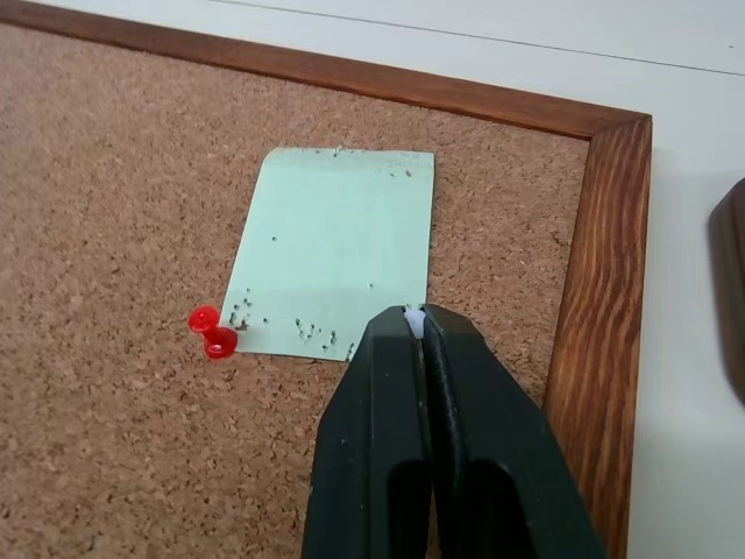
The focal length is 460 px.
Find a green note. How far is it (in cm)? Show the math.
Position in the image: (334, 247)
Endpoints: (238, 247), (428, 259)
Size in the image = sqrt((428 - 238)^2 + (259 - 247)^2) = 190 px
Real size: about 5.1 cm
Distance = focal length * real size / size in the image = 460 * 5.1 / 190 = 12.3 cm
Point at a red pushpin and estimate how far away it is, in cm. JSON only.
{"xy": [221, 340], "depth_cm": 10.5}
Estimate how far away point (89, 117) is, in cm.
16.3
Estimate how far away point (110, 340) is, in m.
0.11
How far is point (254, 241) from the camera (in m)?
0.12
